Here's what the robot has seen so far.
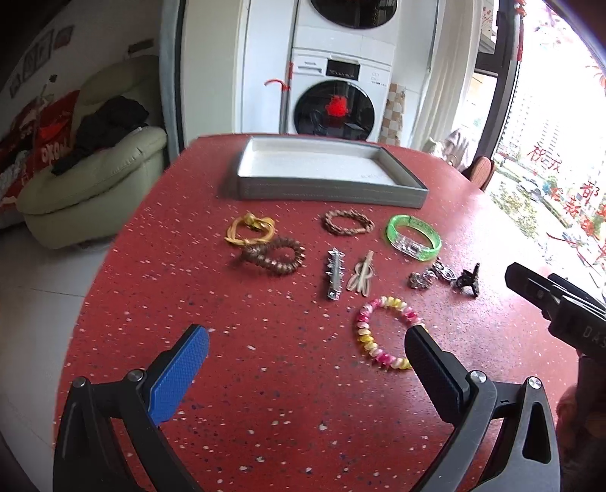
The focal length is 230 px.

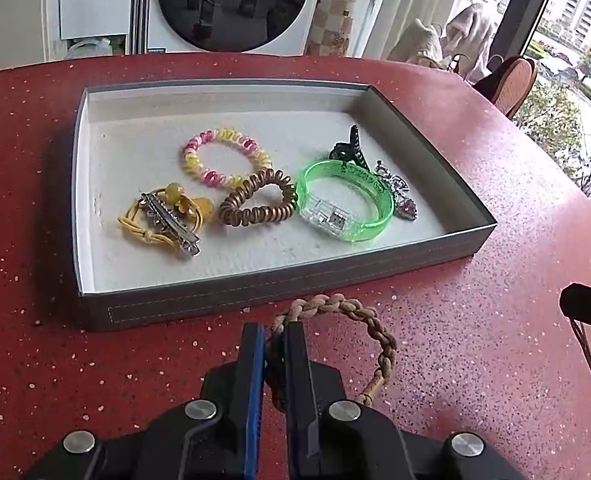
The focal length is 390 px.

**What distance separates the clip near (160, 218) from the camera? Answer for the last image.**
23.9 centimetres, roughly.

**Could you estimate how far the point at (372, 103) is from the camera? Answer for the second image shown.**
It's about 39.4 centimetres away.

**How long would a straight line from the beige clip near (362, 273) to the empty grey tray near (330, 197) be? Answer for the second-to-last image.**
The distance is about 13.6 centimetres.

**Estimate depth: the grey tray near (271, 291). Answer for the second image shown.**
21.8 centimetres from the camera.

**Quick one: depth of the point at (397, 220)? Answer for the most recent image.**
Around 30.1 centimetres.

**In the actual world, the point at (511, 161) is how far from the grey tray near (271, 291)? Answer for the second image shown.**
39.3 centimetres

